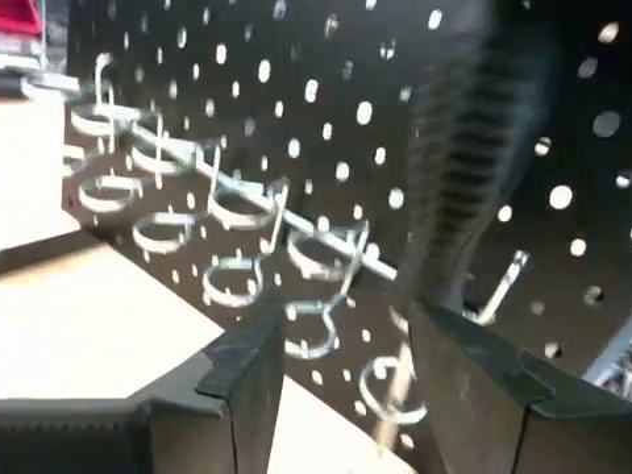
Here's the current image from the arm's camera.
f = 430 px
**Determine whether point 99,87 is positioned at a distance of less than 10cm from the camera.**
No

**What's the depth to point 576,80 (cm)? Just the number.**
12.8

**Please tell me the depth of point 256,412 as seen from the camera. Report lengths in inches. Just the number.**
2.9

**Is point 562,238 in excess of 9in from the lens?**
No

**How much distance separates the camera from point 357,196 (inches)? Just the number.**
6.9

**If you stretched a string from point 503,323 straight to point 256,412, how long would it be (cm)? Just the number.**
11.4

